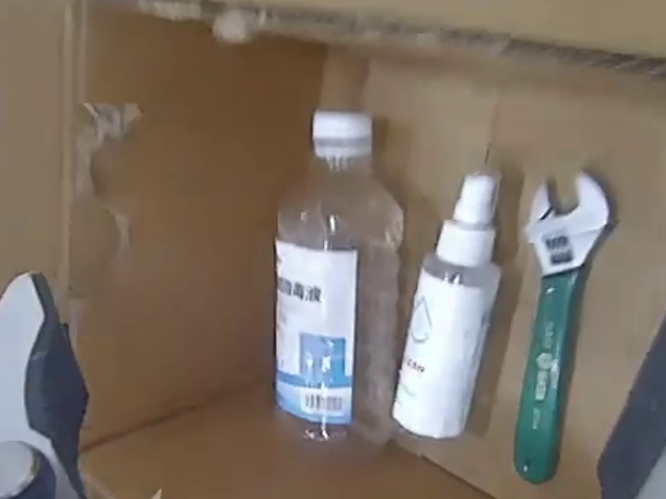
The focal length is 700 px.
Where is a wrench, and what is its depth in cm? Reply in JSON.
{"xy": [564, 239], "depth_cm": 31.6}
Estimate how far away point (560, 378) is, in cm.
32.7
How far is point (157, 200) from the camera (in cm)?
34.2
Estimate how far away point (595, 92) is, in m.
0.303
